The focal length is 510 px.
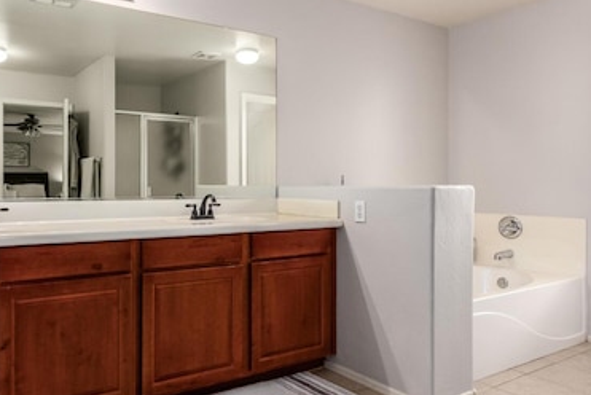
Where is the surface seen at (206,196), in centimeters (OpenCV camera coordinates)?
(-54, -1, 300)

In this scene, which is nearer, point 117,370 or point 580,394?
point 117,370

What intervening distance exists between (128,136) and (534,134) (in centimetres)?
301

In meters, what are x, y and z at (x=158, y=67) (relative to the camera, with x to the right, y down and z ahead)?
(-0.81, -0.76, 2.87)

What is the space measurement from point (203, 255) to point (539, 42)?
3.12 metres

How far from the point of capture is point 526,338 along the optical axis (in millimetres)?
3320

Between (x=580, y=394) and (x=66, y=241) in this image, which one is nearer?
(x=66, y=241)

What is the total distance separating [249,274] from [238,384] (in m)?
0.60

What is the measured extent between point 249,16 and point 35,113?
151 cm

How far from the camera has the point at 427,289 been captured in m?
2.53

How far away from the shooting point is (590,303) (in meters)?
3.83

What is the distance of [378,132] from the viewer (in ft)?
13.4

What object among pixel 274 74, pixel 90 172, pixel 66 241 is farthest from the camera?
pixel 274 74

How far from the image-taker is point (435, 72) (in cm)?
451

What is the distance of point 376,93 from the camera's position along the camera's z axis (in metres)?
4.05

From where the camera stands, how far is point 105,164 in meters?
2.67

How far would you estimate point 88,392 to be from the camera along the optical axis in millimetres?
2054

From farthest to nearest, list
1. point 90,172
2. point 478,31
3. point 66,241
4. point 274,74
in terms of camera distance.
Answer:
point 478,31
point 274,74
point 90,172
point 66,241

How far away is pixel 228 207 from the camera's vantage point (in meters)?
3.18

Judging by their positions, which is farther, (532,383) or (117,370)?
(532,383)

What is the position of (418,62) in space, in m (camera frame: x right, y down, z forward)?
(1.00, -1.13, 4.36)

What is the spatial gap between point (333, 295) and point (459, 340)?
0.68 meters

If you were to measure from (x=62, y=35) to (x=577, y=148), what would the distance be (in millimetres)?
3480
